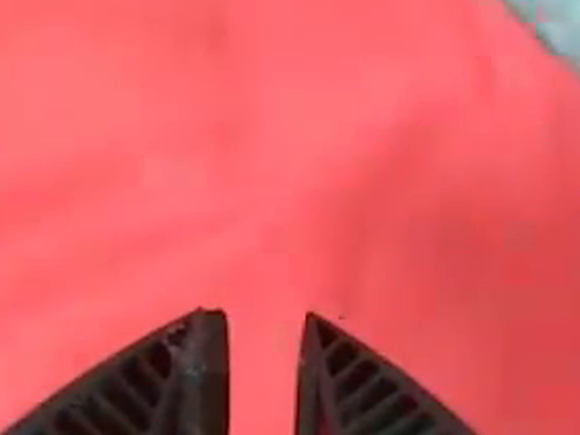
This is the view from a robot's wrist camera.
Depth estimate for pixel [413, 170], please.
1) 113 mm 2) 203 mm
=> 2) 203 mm
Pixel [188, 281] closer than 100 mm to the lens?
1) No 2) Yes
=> 1) No
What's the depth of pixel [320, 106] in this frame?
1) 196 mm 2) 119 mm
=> 1) 196 mm
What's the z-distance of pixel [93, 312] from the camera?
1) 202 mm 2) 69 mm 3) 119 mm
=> 1) 202 mm
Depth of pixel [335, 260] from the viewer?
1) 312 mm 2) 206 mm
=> 2) 206 mm
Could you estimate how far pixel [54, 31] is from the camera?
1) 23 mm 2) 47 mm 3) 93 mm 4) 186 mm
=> 4) 186 mm
